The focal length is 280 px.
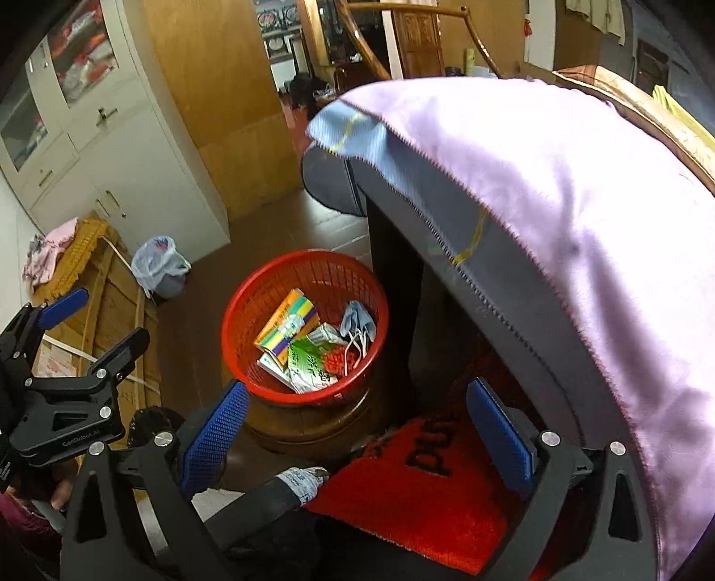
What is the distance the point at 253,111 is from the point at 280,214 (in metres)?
0.641

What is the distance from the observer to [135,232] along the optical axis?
954 millimetres

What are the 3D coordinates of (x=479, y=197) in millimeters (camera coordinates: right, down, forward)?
(66, -58, 131)

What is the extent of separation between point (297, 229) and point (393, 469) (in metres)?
1.291

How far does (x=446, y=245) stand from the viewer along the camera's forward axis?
174 millimetres

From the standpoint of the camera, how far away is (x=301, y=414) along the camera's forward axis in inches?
17.77

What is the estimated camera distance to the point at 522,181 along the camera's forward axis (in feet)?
0.384

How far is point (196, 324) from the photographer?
3.508 ft

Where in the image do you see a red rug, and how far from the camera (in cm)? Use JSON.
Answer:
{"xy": [424, 500], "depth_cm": 19.1}

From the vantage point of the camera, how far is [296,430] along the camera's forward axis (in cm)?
43.9

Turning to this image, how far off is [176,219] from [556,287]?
4.631ft

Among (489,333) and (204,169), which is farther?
(204,169)

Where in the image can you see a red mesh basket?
(321, 272)

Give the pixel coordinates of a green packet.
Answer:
[308, 367]

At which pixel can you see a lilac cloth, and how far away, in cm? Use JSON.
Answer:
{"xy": [558, 201], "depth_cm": 10.3}

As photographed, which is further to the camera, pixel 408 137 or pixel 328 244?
pixel 328 244

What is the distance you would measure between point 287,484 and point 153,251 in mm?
1339

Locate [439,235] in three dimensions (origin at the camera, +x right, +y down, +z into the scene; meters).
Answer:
(0.055, -0.047, 0.177)

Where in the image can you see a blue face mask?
(357, 319)

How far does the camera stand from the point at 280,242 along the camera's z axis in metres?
1.310

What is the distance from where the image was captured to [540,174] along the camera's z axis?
11.3cm

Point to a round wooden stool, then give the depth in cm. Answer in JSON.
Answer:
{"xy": [304, 424], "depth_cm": 44.1}

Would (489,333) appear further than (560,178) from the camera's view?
Yes
